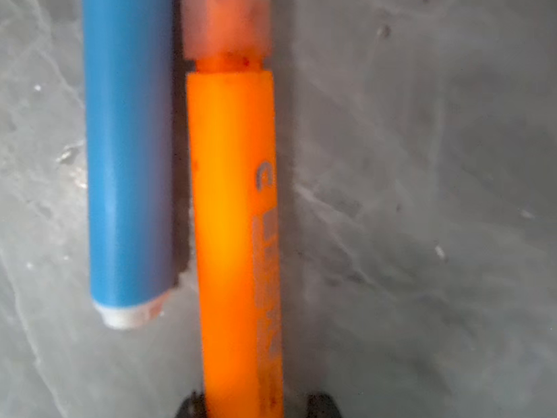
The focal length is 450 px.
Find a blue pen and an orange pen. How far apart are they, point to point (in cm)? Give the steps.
Blue pen: pixel (130, 50), depth: about 7.3 cm
Orange pen: pixel (234, 224), depth: about 7.4 cm
Gap across the image: about 3.1 cm
Depth gap = 7.4 - 7.3 = 0.1 cm
Straight-line distance = sqrt(gap across the image^2 + depth gap^2) = sqrt(3.1^2 + 0.1^2) = 3.1 cm
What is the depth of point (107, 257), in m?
0.079
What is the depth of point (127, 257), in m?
0.079
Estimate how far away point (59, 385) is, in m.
0.103
